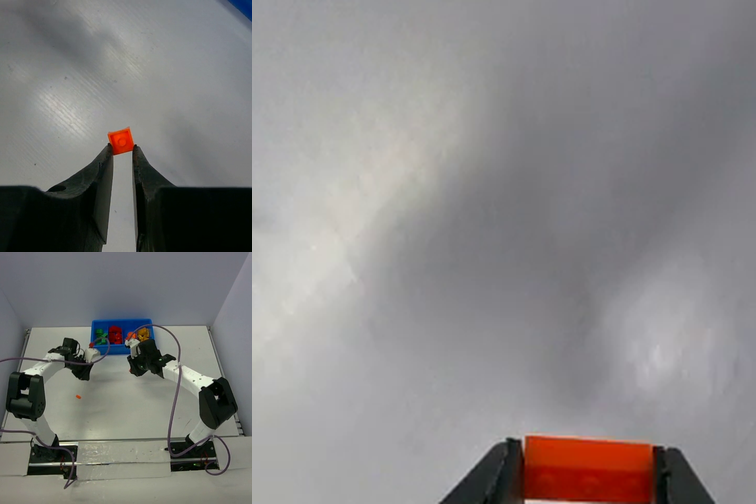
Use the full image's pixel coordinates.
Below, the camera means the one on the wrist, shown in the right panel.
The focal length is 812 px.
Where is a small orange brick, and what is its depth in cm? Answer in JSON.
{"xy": [587, 474], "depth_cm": 14.3}
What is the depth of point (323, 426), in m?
0.20
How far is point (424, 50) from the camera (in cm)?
17.7
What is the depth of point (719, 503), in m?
0.22
